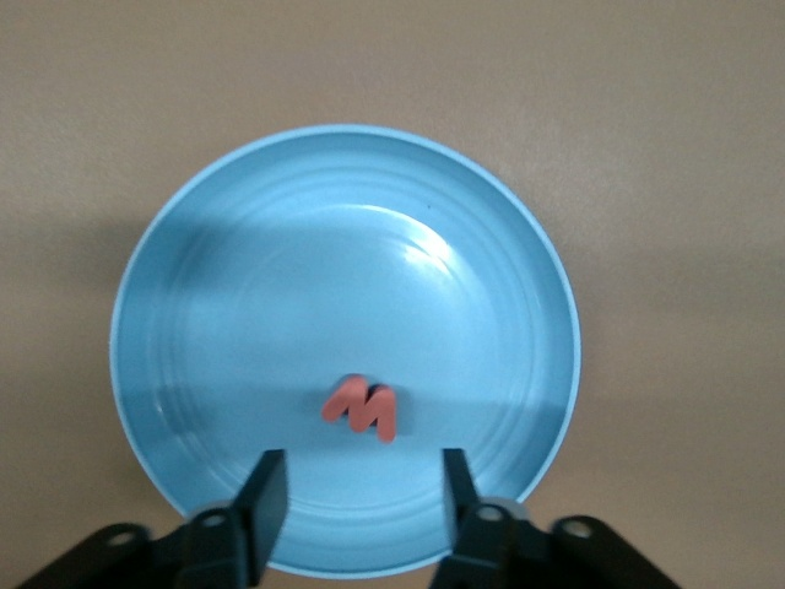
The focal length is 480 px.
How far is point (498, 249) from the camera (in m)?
0.209
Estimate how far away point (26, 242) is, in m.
0.212
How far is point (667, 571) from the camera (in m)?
0.247
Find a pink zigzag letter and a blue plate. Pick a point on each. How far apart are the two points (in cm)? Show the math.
Pink zigzag letter: pixel (350, 399), depth ~ 21.7 cm
Blue plate: pixel (331, 252), depth ~ 21.2 cm
Difference across the image ~ 6.7 cm
Depth difference = 21.7 - 21.2 = 0.5 cm
Total distance = sqrt(difference across the image**2 + depth difference**2) = sqrt(6.7**2 + 0.5**2) = 6.7 cm
